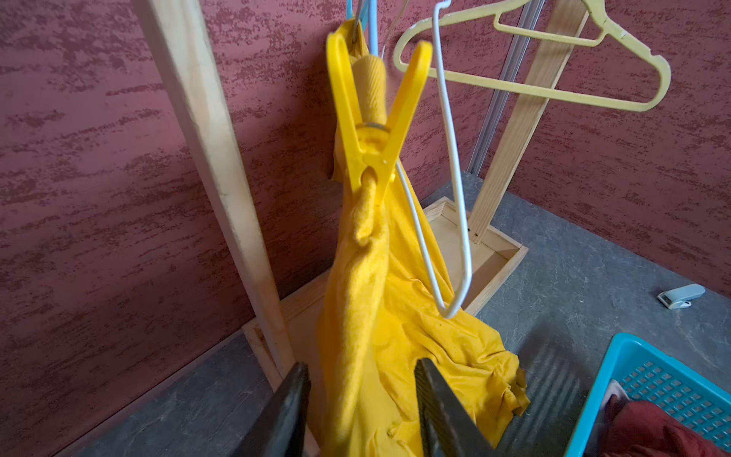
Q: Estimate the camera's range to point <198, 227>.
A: Estimated at 13.0 inches.
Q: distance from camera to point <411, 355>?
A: Around 15.9 inches.
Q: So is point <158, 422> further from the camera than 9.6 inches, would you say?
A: yep
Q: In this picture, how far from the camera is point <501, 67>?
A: The camera is 28.5 inches from point <501, 67>.
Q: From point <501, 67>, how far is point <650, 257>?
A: I'd say 24.8 inches.
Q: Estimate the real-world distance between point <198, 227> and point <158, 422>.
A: Just about 10.9 inches.
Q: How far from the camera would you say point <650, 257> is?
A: About 27.2 inches from the camera.
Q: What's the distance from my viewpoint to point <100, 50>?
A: Estimated at 7.9 inches.
